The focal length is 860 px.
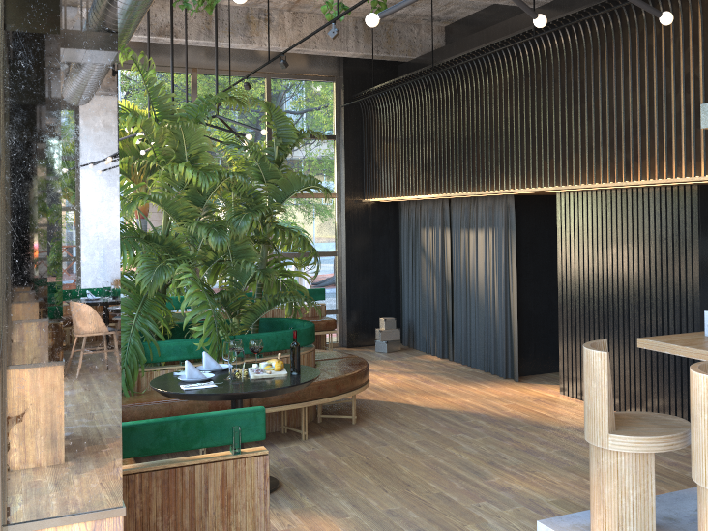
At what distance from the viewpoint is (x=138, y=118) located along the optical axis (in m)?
7.40

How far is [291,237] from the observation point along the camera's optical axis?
8561mm

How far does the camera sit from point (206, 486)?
4408mm

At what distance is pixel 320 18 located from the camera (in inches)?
436

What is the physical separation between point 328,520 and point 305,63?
25.8 ft

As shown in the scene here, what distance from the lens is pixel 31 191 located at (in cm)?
313

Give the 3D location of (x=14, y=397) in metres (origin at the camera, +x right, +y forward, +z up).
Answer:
(-1.14, 3.15, -0.44)

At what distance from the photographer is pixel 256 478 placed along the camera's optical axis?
4.49 metres

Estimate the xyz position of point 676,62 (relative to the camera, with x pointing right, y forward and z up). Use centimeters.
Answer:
(235, 598, 149)

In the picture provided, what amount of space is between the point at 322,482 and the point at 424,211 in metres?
5.80

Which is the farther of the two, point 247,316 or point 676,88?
point 247,316

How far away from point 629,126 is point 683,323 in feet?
5.48

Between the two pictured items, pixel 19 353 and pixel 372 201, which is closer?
pixel 19 353

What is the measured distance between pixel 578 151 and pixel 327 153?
5.42 m

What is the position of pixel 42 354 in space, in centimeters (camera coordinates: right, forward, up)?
(-106, 317, -30)

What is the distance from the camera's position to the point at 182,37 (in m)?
10.5

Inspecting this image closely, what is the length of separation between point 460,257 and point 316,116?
10.4 feet

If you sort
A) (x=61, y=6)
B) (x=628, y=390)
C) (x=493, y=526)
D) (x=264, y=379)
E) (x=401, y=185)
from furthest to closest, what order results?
1. (x=401, y=185)
2. (x=628, y=390)
3. (x=264, y=379)
4. (x=493, y=526)
5. (x=61, y=6)

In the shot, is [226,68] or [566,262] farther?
[226,68]

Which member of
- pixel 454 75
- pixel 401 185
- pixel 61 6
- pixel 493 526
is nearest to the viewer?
pixel 61 6

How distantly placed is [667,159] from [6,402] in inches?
187

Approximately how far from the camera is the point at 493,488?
570cm

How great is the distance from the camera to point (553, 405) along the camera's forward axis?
316 inches
